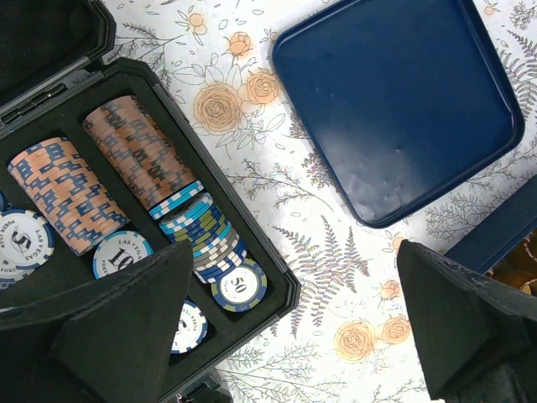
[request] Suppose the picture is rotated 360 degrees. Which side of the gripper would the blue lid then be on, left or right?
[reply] Right.
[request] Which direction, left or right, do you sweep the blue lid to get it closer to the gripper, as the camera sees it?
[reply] Left.
